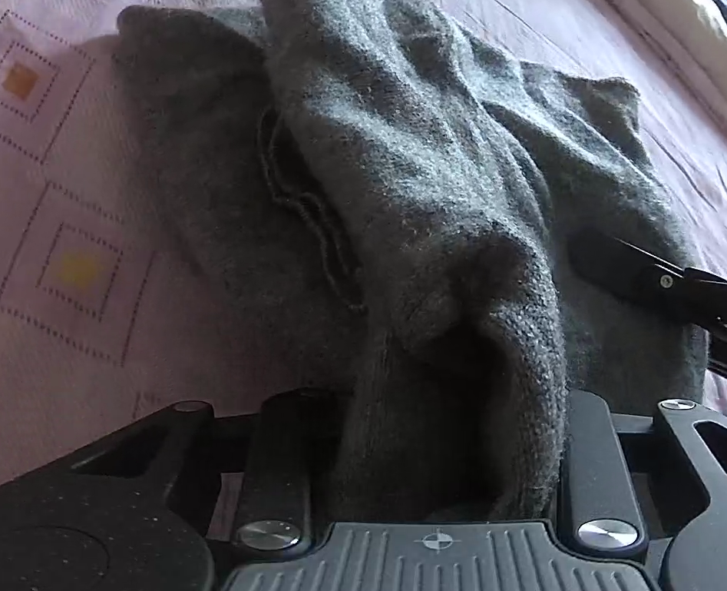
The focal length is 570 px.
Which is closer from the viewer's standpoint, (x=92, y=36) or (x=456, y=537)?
(x=456, y=537)

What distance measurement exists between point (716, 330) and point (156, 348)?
17.7 centimetres

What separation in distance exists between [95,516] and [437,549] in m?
0.04

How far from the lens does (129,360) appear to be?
0.14 meters

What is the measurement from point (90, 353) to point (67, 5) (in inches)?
4.55

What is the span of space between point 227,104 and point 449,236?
0.09 meters

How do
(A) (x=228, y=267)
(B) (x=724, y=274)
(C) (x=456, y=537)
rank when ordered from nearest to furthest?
(C) (x=456, y=537) → (A) (x=228, y=267) → (B) (x=724, y=274)

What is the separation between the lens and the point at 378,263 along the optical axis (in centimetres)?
9.8

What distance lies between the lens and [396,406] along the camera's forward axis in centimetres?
9.5

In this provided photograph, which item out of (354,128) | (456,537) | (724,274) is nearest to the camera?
(456,537)

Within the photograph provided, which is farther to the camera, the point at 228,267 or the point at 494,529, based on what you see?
the point at 228,267

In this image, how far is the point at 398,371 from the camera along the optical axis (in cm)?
9.6

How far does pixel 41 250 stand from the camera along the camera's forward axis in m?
0.13

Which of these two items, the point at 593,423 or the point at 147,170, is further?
the point at 147,170

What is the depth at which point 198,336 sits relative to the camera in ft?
0.49

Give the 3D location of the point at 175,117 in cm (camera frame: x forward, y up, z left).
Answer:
(15.5, 5.0, 5.6)

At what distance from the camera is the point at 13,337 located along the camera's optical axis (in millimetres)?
119

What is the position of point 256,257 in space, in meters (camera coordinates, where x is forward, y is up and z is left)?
(0.145, 0.010, 0.028)

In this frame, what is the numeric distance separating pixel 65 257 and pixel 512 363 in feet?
0.37

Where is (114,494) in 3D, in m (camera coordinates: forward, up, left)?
(0.070, -0.028, 0.035)

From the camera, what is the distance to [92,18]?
6.27 inches

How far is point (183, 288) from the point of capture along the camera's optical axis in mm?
151

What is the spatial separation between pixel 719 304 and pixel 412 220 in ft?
0.43
